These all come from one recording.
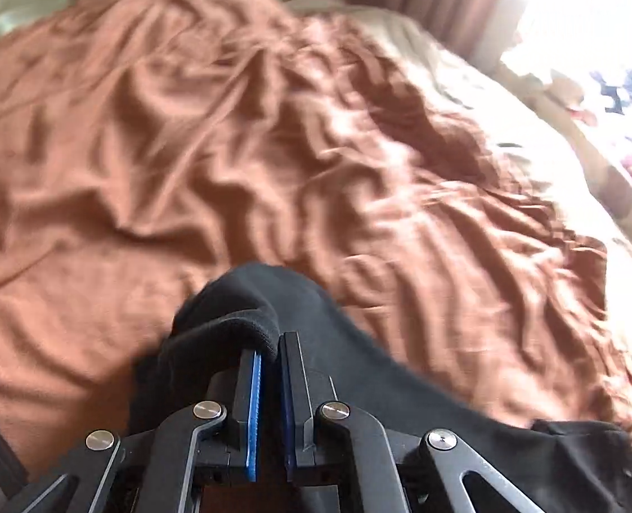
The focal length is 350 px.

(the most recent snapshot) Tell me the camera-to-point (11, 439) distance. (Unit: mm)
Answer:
132
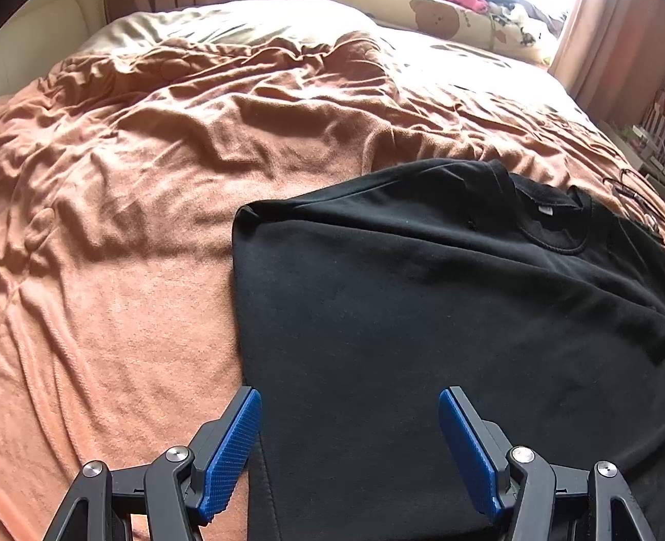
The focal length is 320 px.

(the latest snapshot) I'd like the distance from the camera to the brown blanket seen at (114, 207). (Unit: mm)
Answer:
246
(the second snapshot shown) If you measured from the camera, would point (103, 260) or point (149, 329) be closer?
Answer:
point (149, 329)
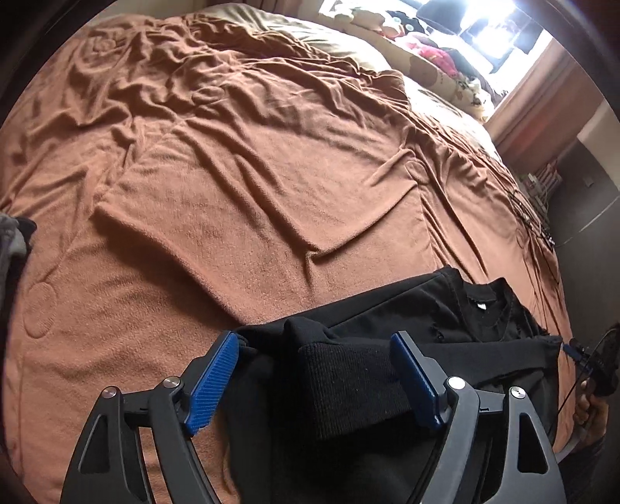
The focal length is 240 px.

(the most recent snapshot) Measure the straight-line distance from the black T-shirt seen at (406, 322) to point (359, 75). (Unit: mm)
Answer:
660
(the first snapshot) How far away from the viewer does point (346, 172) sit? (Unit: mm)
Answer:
364
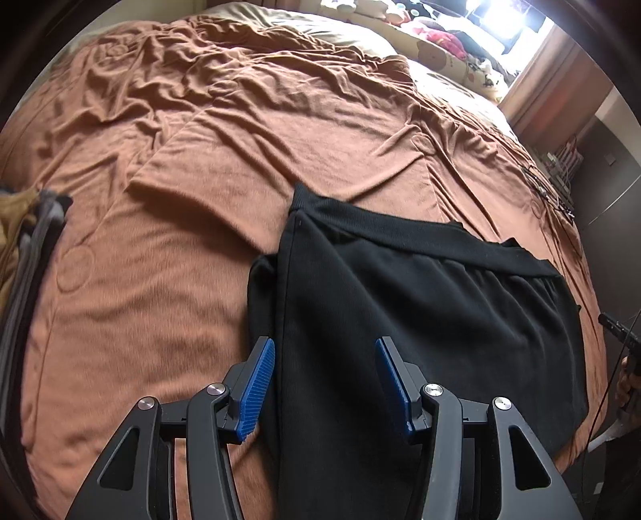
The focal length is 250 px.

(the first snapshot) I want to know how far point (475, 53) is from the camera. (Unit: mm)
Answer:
1013
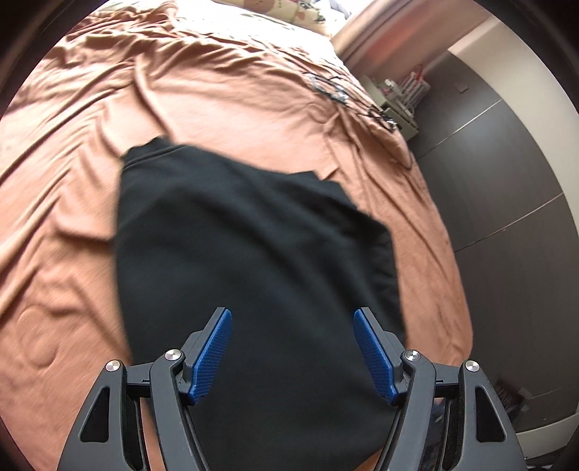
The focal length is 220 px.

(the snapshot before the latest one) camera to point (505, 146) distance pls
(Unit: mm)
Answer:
563
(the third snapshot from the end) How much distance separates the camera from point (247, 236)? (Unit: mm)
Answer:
201
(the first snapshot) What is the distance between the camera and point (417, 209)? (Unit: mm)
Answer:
419
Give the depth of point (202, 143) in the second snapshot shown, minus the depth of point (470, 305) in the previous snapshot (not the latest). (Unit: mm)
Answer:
74
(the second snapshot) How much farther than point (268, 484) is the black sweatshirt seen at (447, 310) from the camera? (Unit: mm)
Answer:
79
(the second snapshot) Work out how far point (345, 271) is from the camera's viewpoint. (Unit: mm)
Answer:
219
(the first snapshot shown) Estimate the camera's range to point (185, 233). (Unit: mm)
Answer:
280
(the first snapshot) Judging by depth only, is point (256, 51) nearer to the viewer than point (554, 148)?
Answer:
Yes.
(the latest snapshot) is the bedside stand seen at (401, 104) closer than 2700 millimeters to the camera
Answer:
Yes.
